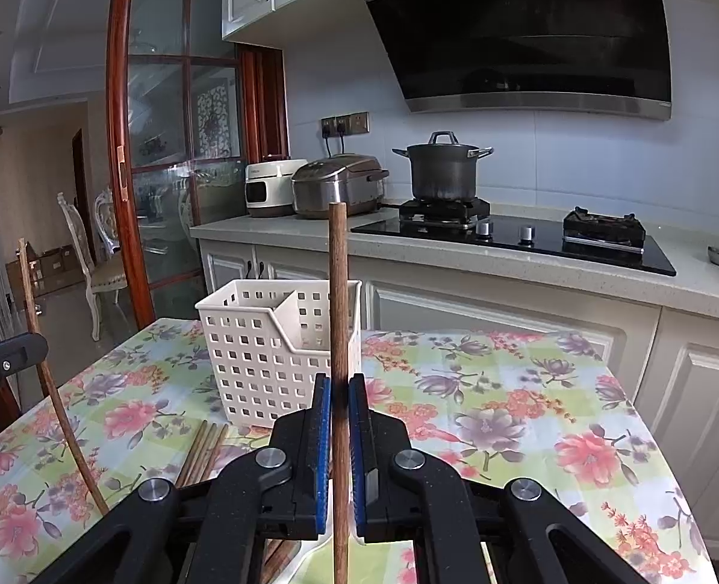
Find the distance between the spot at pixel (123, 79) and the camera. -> 1066mm
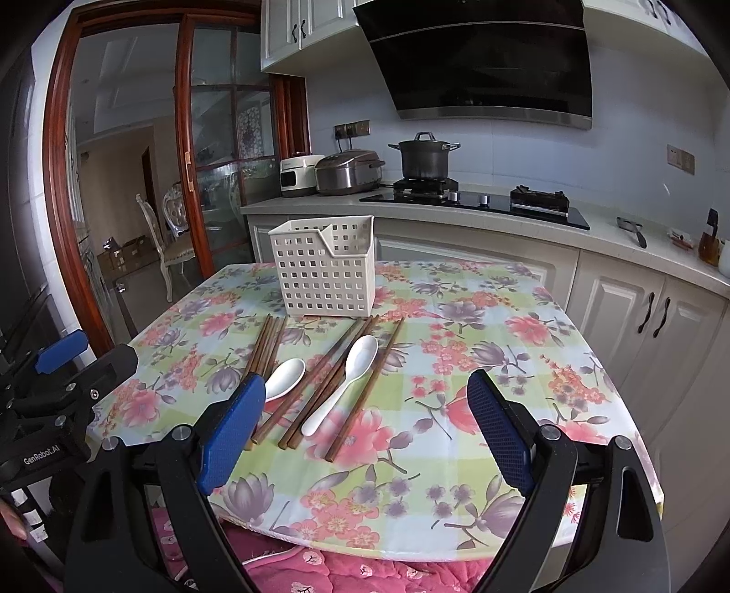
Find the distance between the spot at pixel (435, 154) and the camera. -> 939mm
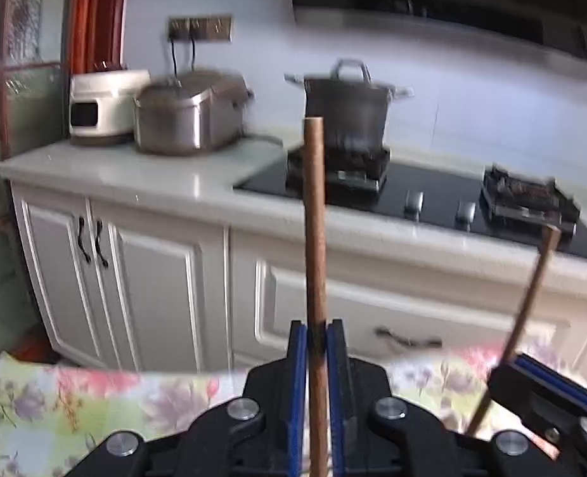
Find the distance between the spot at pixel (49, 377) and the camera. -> 392mm
